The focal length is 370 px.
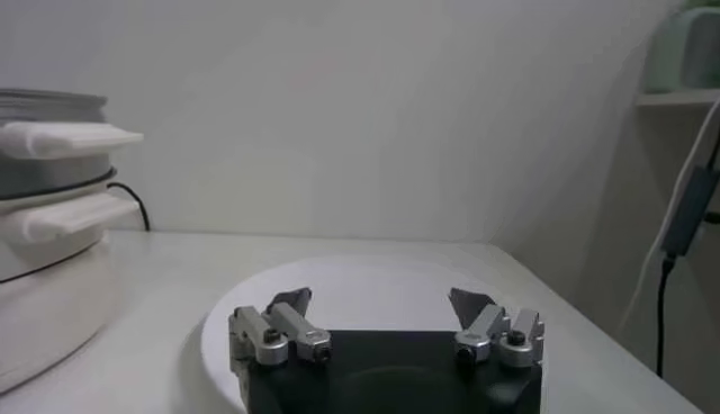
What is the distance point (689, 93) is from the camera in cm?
55.1

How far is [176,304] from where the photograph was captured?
41.3 centimetres

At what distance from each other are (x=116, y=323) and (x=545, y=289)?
51.8 centimetres

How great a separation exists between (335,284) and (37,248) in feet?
0.928

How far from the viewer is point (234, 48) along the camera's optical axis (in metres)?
0.586

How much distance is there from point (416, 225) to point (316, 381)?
558 mm

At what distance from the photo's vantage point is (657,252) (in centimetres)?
52.3

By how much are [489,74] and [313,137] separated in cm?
31.4

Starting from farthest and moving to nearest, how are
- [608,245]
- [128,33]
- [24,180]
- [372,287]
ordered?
[608,245], [128,33], [372,287], [24,180]

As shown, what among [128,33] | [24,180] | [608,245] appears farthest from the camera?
[608,245]

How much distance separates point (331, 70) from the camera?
0.600 m

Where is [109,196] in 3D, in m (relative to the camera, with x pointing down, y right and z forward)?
(-0.011, -0.225, 0.323)

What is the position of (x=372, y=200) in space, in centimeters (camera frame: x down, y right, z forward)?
(-1.4, 1.5, 65.8)

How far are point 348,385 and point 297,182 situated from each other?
53.8 centimetres

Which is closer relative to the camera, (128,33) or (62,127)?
(62,127)

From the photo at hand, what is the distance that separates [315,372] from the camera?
133 mm

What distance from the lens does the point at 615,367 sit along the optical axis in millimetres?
346

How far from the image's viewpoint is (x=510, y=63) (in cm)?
61.0

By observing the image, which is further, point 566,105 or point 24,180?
point 566,105

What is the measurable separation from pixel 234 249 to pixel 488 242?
1.487ft

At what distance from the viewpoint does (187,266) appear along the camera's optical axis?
513mm

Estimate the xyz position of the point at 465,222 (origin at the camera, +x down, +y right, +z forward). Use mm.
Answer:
(25, 186, 678)
